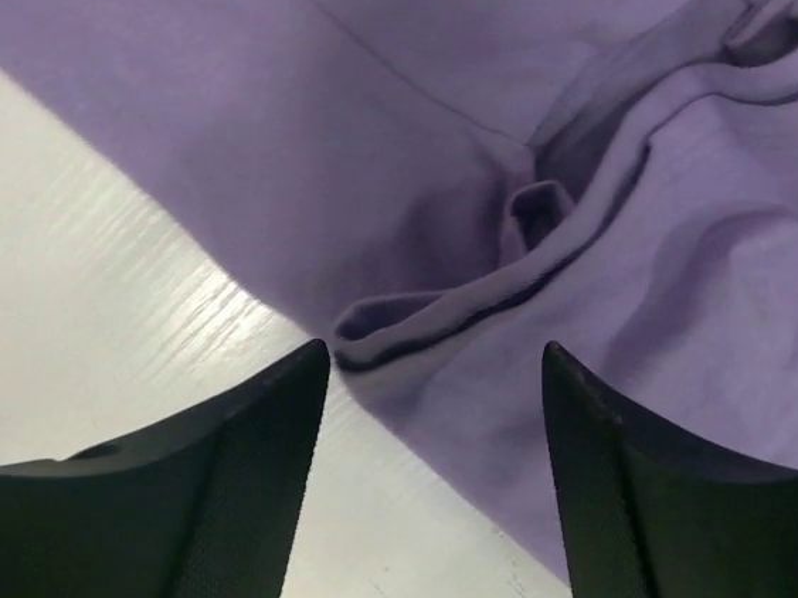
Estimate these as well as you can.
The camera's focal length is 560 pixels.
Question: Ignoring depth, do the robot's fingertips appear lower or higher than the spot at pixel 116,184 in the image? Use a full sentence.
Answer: In the image, the robot's fingertips appear lower than the spot at pixel 116,184.

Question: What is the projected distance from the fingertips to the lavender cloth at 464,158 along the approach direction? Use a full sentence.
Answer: For the fingertips to be even with the lavender cloth at 464,158, the arm must advance 59 mm.

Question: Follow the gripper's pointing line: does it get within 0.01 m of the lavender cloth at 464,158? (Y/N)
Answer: N

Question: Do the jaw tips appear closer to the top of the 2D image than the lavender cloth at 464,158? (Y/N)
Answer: N.

